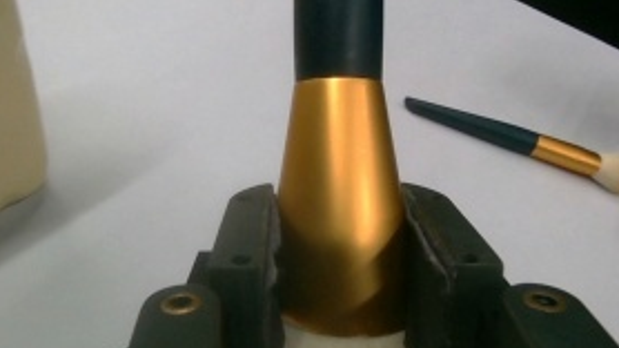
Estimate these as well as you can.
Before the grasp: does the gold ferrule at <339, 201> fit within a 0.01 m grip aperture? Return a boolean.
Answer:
False
